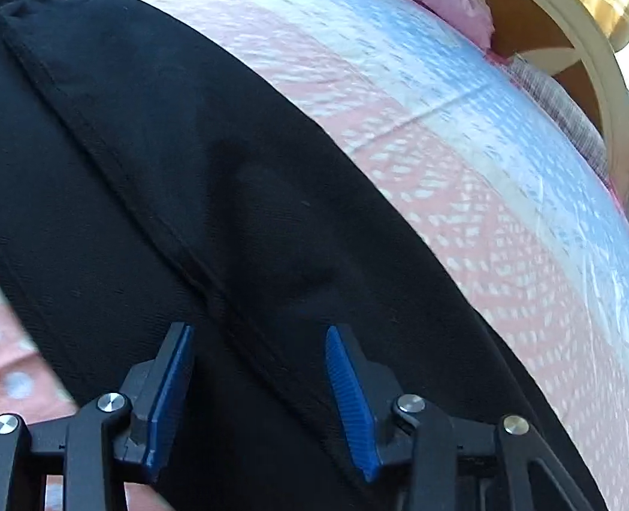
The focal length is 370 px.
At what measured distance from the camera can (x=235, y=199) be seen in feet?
0.531

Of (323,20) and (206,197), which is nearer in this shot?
(206,197)

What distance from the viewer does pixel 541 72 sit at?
1.232 meters

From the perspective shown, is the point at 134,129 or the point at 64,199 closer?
the point at 64,199

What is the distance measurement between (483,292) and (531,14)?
67.09 inches

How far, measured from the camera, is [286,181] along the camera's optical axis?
0.181 m

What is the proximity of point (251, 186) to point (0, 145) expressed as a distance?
0.436 feet

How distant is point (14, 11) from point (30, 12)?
0.018 m

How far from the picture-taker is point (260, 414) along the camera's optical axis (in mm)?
123

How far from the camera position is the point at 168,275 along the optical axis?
137 millimetres

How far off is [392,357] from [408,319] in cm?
2.2

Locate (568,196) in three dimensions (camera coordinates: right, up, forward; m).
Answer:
(0.476, 0.099, 0.559)

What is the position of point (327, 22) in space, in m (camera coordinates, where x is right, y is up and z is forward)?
(0.028, 0.314, 0.431)

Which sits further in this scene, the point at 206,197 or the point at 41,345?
the point at 206,197

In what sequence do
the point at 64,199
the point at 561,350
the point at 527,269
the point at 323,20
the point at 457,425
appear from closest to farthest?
the point at 457,425 < the point at 64,199 < the point at 561,350 < the point at 527,269 < the point at 323,20

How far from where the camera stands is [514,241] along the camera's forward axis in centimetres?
31.2

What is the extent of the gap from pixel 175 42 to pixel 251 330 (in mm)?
200

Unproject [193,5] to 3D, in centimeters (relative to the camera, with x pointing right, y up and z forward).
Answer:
(-11.9, 26.5, 30.9)

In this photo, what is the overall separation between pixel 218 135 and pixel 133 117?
47 millimetres

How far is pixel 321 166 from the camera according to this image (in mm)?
191

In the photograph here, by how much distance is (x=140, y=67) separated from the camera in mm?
186

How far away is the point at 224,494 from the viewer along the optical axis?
0.338 feet

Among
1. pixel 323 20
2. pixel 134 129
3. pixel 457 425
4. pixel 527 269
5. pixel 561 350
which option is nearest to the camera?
pixel 457 425
